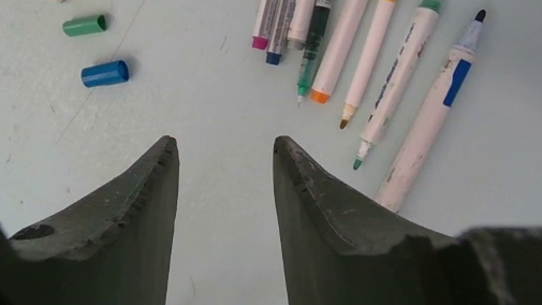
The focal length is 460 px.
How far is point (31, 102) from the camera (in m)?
0.360
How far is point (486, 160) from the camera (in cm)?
27.2
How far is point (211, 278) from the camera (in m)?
0.323
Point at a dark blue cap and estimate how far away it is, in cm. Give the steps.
Pixel: (106, 74)
Edges: (82, 78), (128, 70)
Span in the image = √((128 − 82)² + (78 − 70)²) = 47 px
Physical span ≈ 3.5 cm
Distance from the camera = focal length × physical span ÷ span in the image = 460 × 3.5 ÷ 47 = 34.3 cm
